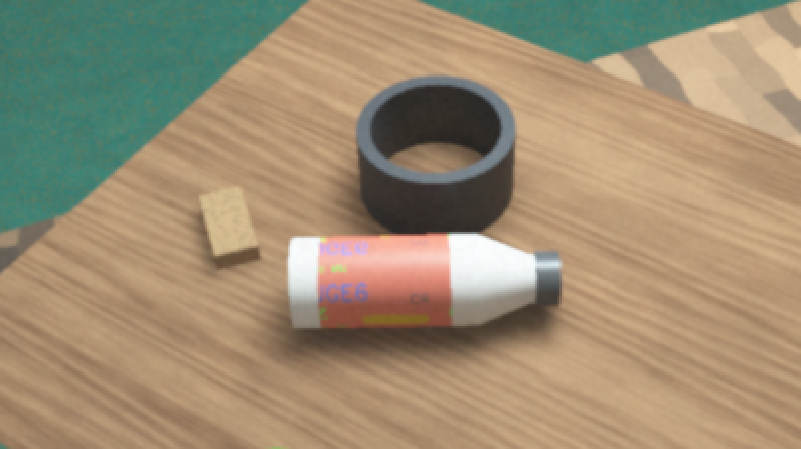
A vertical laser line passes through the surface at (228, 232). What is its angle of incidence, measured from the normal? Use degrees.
0

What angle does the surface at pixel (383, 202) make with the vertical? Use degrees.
0

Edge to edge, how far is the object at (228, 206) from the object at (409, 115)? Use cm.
6.9

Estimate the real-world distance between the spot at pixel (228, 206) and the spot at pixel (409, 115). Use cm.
12.4

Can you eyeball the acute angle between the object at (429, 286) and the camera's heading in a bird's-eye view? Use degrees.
88

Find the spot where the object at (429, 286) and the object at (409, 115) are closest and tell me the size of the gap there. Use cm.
2.6

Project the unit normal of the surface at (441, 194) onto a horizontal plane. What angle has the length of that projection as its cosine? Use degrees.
1

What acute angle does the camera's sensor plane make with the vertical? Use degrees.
46

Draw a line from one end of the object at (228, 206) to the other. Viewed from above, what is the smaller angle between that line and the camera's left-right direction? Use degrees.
73

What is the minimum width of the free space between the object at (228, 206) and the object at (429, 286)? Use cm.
2.9

